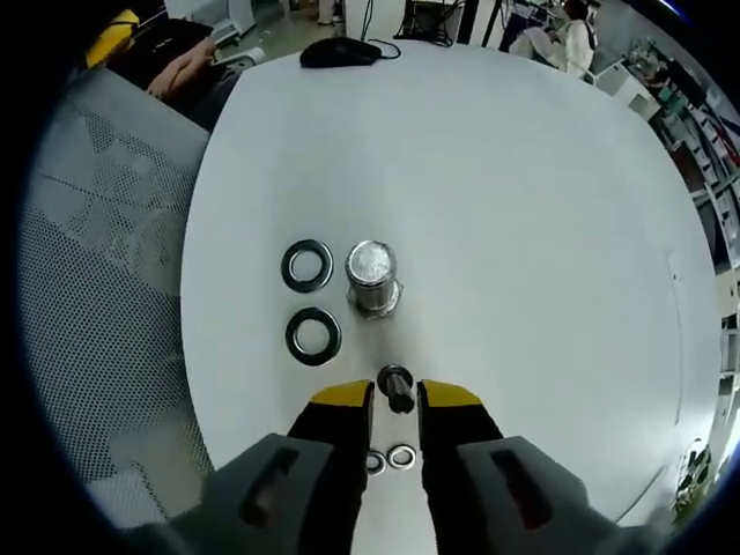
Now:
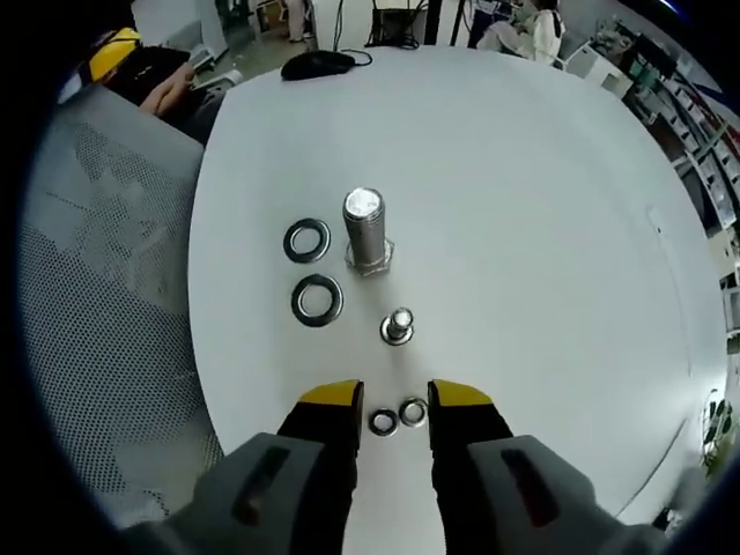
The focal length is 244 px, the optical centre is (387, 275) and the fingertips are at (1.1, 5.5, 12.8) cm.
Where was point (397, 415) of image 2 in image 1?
[386, 457]
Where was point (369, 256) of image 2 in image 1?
[373, 304]
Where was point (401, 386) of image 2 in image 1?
[391, 432]
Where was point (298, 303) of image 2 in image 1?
[293, 337]
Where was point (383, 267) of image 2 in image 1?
[388, 312]
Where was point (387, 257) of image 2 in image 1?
[394, 301]
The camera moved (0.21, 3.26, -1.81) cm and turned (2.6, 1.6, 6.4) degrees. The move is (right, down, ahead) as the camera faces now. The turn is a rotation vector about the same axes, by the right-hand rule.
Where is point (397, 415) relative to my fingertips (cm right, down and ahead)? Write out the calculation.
In image 1: (386, 457)
Lens distortion: too large to triangulate
Depth by eye: about 13.6 cm
Right of the camera: about 0.7 cm
Down from the camera: about 8.9 cm
From the fingertips = (right, down, depth) - fingertips = (0.7, 8.9, 13.6) - (1.1, 5.5, 12.8) = (-0.4, 3.4, 0.8) cm
Between the fingers? no
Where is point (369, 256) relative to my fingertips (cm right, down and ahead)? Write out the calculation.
In image 1: (373, 304)
Lens distortion: small
With the camera's turn undone = (373, 304) rotated by (-2.6, -1.6, -6.4) degrees = (370, 317)
Parallax in y = 317 - 256 = 61 px
Pixels from centre = 317 - 275 = 42 px
Depth = (focal length * move down - pixels from centre * move ahead) / parallax = (244 * 3.26 - 42 * (-1.81)) / 61 = (795.44 - (-76.02)) / 61 = 871.46 / 61 = 14.3 cm
Right of the camera = (x - centre x) * depth / focal length = (369 - 387) * 14.3 / 244 = -1.1 cm
Down from the camera = (y - centre y) * depth / focal length = (256 - 275) * 14.3 / 244 = -1.1 cm
From the fingertips = (right, down, depth) - fingertips = (-1.1, -1.1, 14.3) - (1.1, 5.5, 12.8) = (-2.2, -6.6, 1.5) cm
Between the fingers? no
